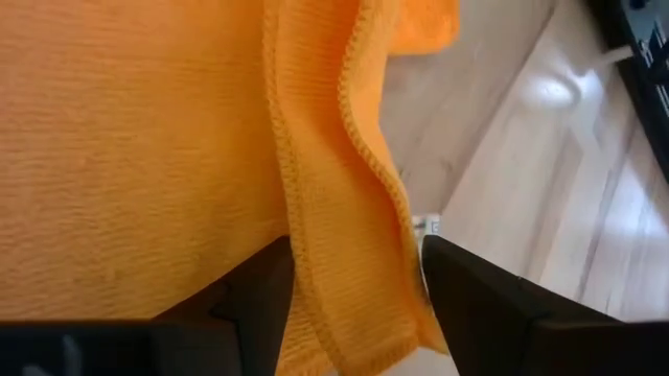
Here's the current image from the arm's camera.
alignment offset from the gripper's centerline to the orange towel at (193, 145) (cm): 5.1 to the left, 3.3 up
